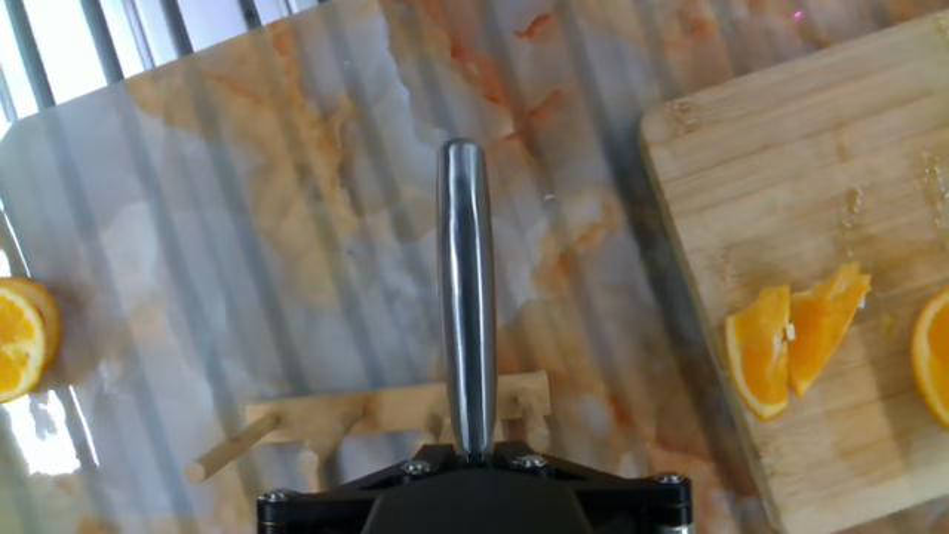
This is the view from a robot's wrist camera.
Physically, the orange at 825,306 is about 5.7 centimeters in length.
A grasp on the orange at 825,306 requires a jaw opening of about 2.9 centimeters.
